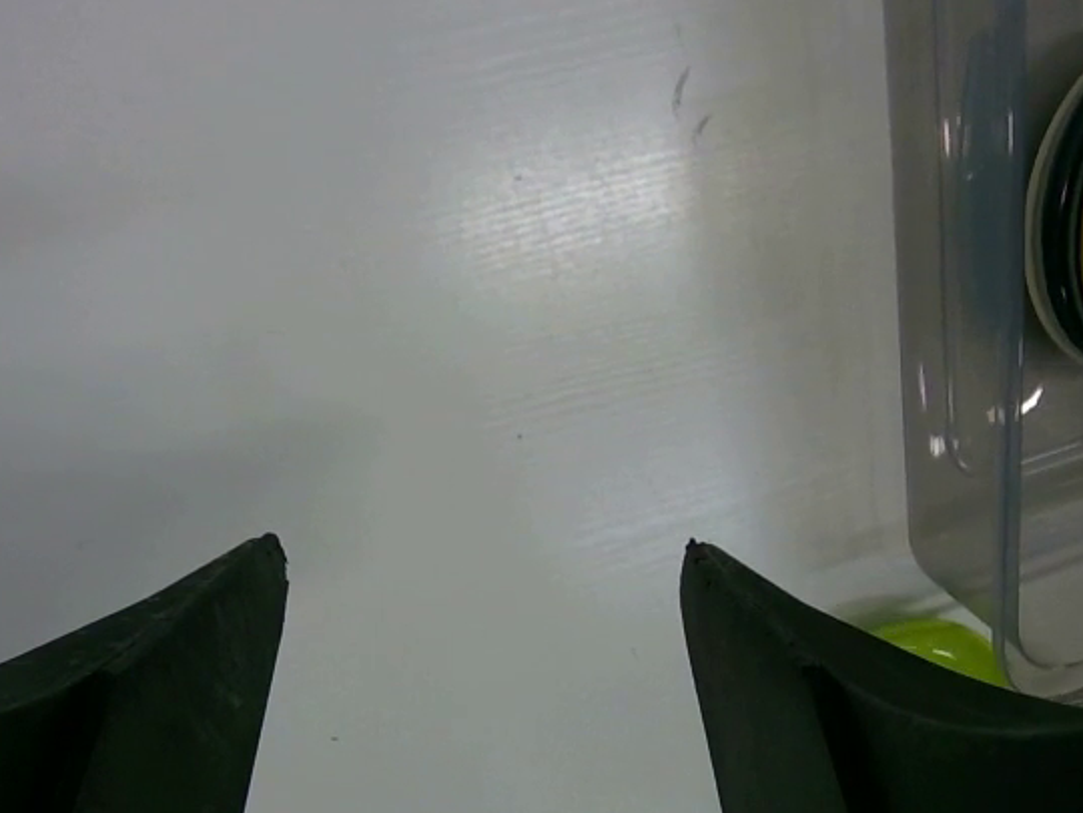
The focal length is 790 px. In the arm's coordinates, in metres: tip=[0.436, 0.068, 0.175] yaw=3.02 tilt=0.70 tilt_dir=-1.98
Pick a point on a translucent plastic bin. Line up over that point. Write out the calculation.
Translucent plastic bin: pixel (1029, 442)
Going straight down, the gripper lands at: (407, 430)
Gap right in the image: about 0.309 m
Gap up in the image: about -0.022 m
Image right, in the arm's axes = (cos(yaw), sin(yaw)) = (cos(3.02), sin(3.02)) = (-0.993, 0.121)
Image up, in the arm's axes = (-sin(yaw), cos(yaw)) = (-0.121, -0.993)
Move = gap right * image right + gap up * image up = 0.309 * (-0.993, 0.121) + (-0.022) * (-0.121, -0.993) = (-0.304, 0.059) m
New position = tip + move = (0.436, 0.068) + (-0.304, 0.059) = (0.132, 0.127) m
Length of the move = sqrt((-0.304)^2 + 0.059^2) = 0.310 m
Lined up before moving (within 0.02 m)? 0.310 >= 0.02, so no
